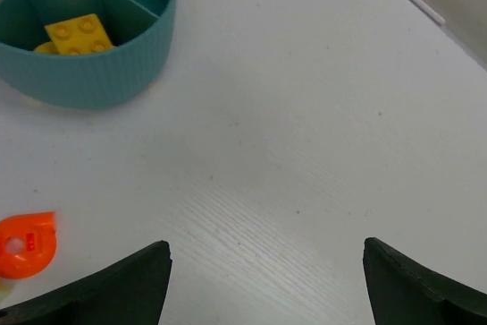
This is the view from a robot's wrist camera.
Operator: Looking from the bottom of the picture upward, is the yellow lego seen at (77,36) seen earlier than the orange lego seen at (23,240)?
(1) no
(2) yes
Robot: 1
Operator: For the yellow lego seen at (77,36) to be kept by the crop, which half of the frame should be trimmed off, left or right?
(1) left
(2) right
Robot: 2
